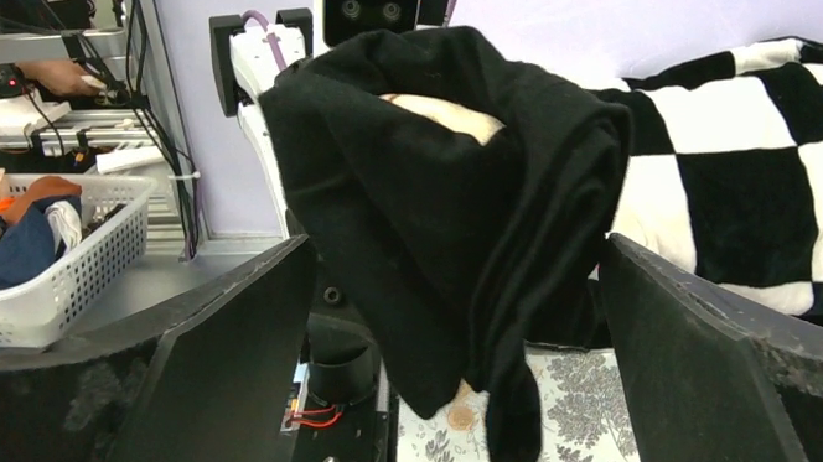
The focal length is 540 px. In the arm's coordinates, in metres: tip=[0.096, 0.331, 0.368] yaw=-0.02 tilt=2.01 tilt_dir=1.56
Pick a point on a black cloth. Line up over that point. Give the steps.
Black cloth: pixel (457, 227)
Spot straight below the gripper: (454, 244)
Gap right in the image ≈ 0.001 m
Gap up in the image ≈ -0.027 m (measured in the arm's xy plane; from this camera angle, the point appears above the landing spot)
Image right, in the arm's axes = (cos(yaw), sin(yaw)) = (cos(-0.02), sin(-0.02)) = (1.000, -0.020)
Image up, in the arm's axes = (-sin(yaw), cos(yaw)) = (0.020, 1.000)
Move = gap right × image right + gap up × image up = 0.001 × (1.000, -0.020) + (-0.027) × (0.020, 1.000) = (0.000, -0.027) m
Target = tip + move = (0.096, 0.331) + (0.000, -0.027) = (0.096, 0.304) m
Length of the move = √(0.000² + (-0.027)²) = 0.027 m
Lined up before moving (within 0.02 m)? 0.027 ≥ 0.02, so no
